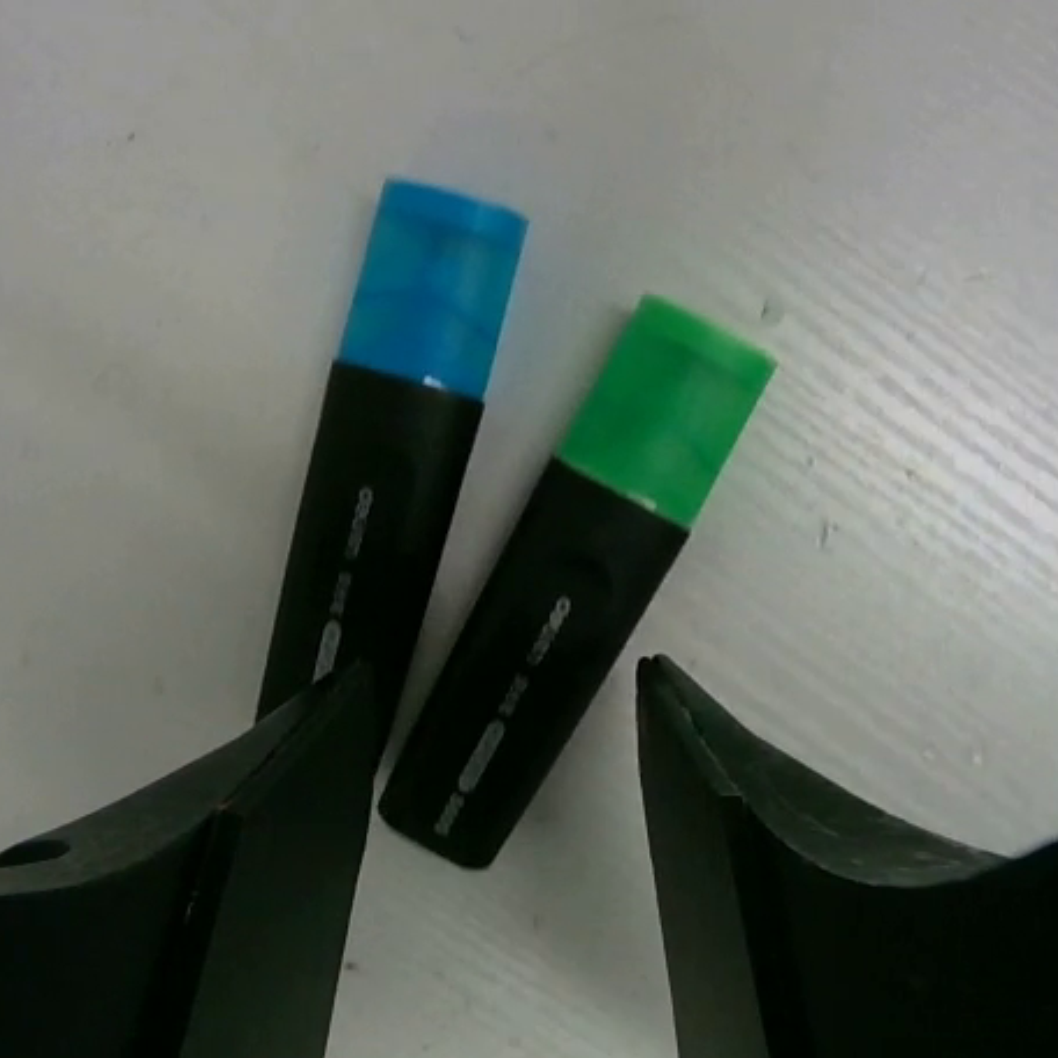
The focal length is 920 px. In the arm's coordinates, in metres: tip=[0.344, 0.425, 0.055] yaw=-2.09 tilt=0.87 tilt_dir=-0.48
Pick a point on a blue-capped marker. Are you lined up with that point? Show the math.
Blue-capped marker: at (407, 381)
Where the gripper would land if lowered straight down: (509, 674)
Gap right in the image ~ -0.016 m
Gap up in the image ~ 0.048 m
Image right, in the arm's axes = (cos(yaw), sin(yaw)) = (cos(-2.09), sin(-2.09)) = (-0.496, -0.868)
Image up, in the arm's axes = (-sin(yaw), cos(yaw)) = (0.868, -0.496)
Move = gap right * image right + gap up * image up = -0.016 * (-0.496, -0.868) + 0.048 * (0.868, -0.496) = (0.050, -0.010) m
Target = tip + move = (0.344, 0.425) + (0.050, -0.010) = (0.394, 0.415) m
Length of the move = sqrt(0.050**2 + (-0.010)**2) = 0.051 m
Lined up (within 0.02 m)? 0.051 >= 0.02, so no
